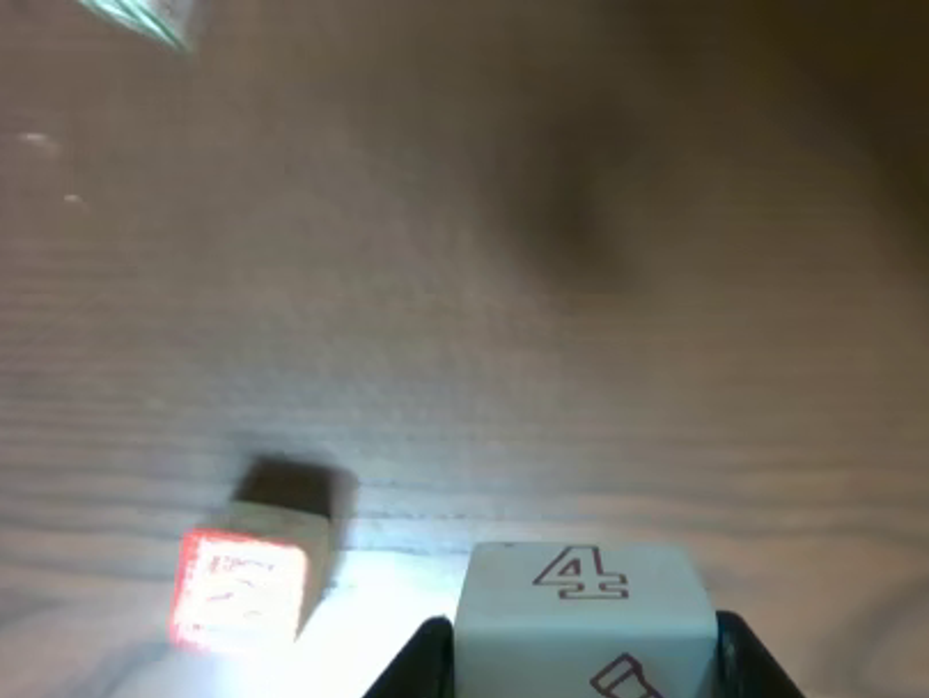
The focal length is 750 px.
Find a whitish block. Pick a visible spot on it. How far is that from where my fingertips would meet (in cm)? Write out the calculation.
Where the fingertips would meet: pixel (569, 683), depth ~ 9.5 cm
Whitish block: pixel (586, 618), depth ~ 8.3 cm
Ahead = object depth - fingertip depth = 8.3 - 9.5 = -1.2 cm
Right of the fingertips ~ 0.2 cm
Down from the fingertips ~ -1.2 cm
Straight-line distance = sqrt(ahead**2 + right**2 + down**2) = sqrt((-1.2)**2 + 0.2**2 + (-1.2)**2) = 1.7 cm
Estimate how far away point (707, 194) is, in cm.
21.5
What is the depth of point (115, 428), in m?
0.21
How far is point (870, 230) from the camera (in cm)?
22.1
